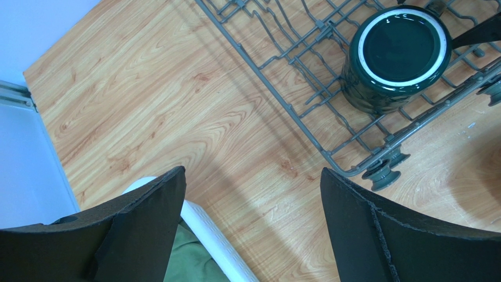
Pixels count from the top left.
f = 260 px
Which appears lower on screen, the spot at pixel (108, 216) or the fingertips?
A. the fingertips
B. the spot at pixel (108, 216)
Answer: B
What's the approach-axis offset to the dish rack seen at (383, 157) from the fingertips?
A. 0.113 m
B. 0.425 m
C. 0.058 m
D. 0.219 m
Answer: C
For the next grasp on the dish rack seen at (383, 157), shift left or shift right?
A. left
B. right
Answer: B
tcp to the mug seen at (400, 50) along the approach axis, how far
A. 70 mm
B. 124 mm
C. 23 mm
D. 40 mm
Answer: B
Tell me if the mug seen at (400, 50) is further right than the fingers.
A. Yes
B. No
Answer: A
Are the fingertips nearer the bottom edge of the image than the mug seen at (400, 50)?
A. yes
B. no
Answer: A
